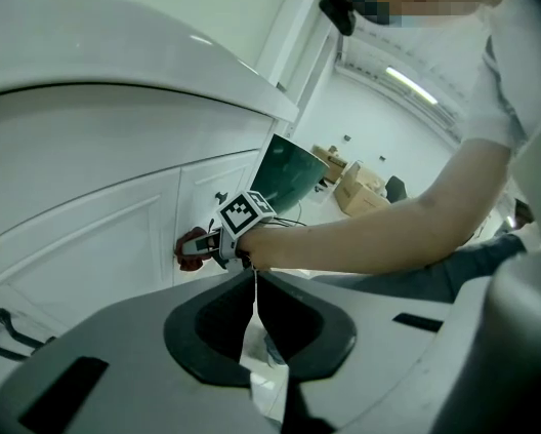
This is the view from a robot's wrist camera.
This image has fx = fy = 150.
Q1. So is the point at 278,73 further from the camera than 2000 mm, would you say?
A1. No.

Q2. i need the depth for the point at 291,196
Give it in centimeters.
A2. ~87.1 cm.

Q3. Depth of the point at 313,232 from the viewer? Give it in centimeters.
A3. ~24.4 cm.

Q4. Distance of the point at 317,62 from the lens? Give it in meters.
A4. ~2.010 m.

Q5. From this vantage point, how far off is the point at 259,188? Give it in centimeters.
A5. ~81.0 cm.

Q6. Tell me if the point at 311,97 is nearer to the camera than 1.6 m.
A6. No.

